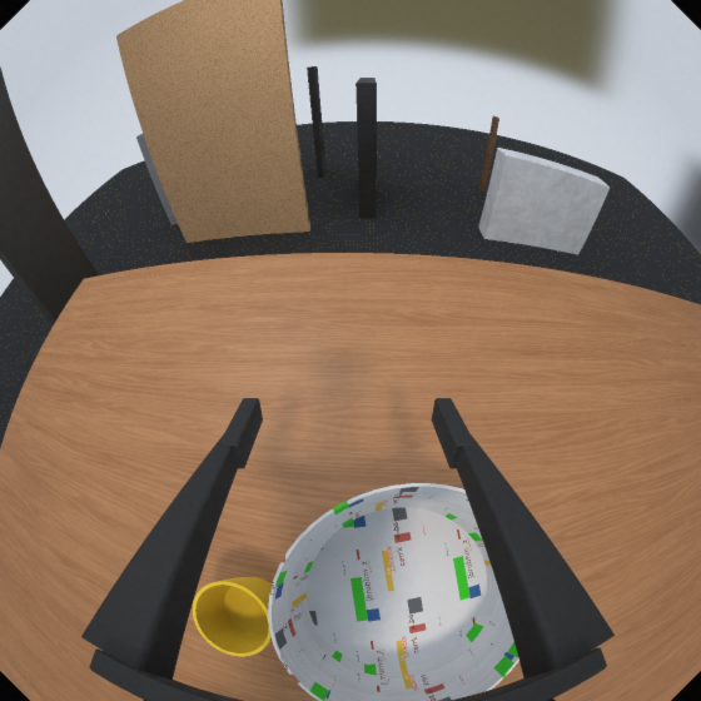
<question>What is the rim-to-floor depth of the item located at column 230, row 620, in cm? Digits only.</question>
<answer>4.2</answer>
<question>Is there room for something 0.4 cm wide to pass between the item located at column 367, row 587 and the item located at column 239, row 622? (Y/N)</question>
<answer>Y</answer>
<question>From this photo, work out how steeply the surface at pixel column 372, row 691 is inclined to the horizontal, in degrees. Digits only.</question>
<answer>84</answer>
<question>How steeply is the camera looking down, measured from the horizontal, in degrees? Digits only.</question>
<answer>55</answer>
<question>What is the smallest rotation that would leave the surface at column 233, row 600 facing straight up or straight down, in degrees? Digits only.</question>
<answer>0</answer>
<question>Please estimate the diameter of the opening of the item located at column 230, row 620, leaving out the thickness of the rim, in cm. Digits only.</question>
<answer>5.0</answer>
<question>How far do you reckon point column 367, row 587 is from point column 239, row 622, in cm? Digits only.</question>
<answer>10.2</answer>
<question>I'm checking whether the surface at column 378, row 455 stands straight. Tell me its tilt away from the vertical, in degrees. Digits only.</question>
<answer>90</answer>
